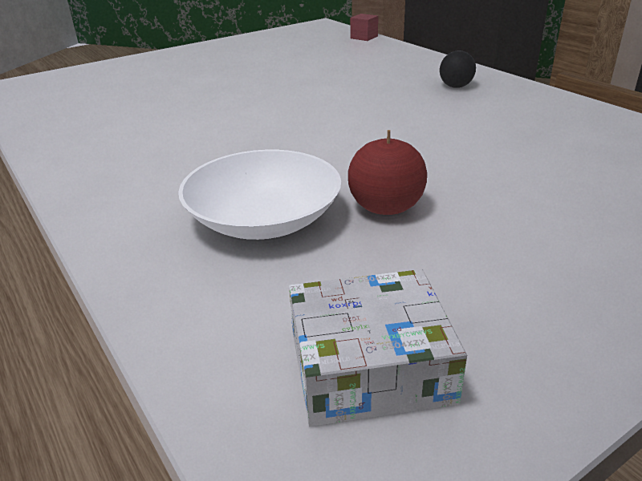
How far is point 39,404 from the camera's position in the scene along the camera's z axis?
151.5 centimetres

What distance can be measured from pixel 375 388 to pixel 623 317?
0.569 feet

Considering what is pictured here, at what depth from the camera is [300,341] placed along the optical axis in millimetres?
289

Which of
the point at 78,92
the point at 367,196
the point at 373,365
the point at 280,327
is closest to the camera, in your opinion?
the point at 373,365

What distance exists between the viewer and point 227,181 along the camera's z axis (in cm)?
48.3

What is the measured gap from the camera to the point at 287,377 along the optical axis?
12.55 inches

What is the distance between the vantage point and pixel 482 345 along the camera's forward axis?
33.4 cm

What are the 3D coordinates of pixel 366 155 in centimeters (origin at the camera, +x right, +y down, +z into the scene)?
(3.4, -6.4, 43.3)

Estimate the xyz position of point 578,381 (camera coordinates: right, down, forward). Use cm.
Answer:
(13.8, 7.5, 31.0)

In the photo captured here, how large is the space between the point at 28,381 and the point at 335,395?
1563mm

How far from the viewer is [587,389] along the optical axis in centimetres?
30.5

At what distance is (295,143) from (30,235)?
6.441 feet

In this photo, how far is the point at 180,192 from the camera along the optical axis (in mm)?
435

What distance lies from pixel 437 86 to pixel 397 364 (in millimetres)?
510

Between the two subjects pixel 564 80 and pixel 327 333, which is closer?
pixel 327 333

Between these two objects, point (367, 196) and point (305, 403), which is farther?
point (367, 196)

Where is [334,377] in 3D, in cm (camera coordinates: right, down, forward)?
(0.6, 6.5, 27.3)

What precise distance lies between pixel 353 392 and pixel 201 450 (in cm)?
7.9

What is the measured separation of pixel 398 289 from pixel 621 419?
128mm

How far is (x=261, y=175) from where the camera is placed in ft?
1.61

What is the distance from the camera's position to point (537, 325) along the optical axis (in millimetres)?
348

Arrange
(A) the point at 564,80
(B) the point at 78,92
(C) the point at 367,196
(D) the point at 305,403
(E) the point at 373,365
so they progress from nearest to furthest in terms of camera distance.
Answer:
(E) the point at 373,365 → (D) the point at 305,403 → (C) the point at 367,196 → (B) the point at 78,92 → (A) the point at 564,80
